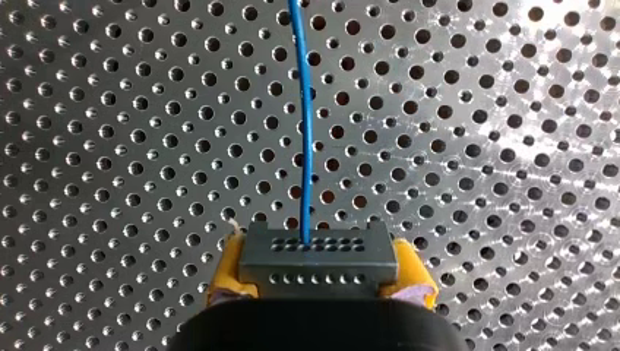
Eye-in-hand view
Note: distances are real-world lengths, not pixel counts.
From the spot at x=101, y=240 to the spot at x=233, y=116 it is 5 inches.
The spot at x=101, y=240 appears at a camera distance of 11 inches.
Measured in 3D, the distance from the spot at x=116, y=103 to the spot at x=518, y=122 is 9 inches.
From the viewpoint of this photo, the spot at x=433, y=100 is 10 inches away.
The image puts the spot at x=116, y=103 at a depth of 11 inches.
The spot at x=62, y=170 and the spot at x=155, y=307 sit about 4 inches from each other.
